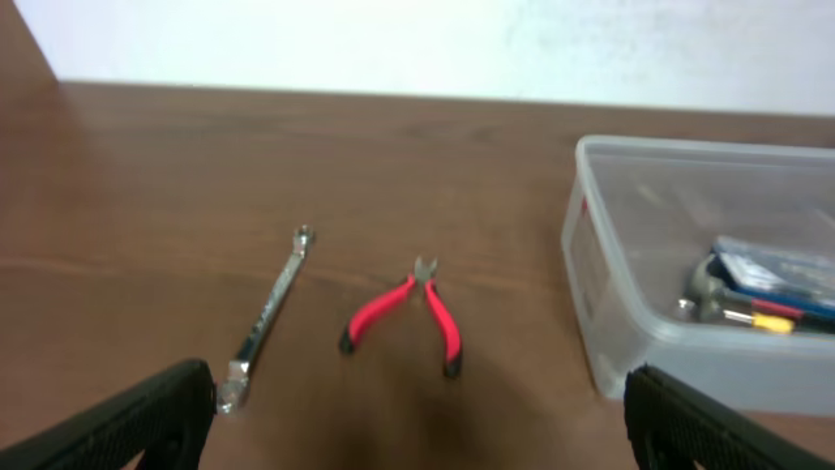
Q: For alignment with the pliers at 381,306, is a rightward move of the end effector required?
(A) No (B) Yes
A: (A) No
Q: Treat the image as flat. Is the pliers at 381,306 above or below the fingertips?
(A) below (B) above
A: (B) above
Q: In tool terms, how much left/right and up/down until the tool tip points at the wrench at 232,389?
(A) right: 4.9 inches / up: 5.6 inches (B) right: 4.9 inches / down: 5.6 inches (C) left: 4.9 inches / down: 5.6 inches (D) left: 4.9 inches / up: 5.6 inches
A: (C) left: 4.9 inches / down: 5.6 inches
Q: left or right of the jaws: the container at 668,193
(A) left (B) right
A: (B) right
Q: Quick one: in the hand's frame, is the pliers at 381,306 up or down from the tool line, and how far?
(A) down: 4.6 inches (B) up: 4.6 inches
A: (A) down: 4.6 inches
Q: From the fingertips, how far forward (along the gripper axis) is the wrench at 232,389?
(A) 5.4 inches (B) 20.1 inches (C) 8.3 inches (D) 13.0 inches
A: (A) 5.4 inches
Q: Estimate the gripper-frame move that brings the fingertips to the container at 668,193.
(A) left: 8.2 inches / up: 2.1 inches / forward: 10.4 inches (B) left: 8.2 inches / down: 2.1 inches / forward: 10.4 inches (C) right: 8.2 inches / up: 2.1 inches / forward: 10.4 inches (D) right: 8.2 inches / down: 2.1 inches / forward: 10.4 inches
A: (D) right: 8.2 inches / down: 2.1 inches / forward: 10.4 inches
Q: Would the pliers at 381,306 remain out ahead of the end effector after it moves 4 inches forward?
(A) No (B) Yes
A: (B) Yes
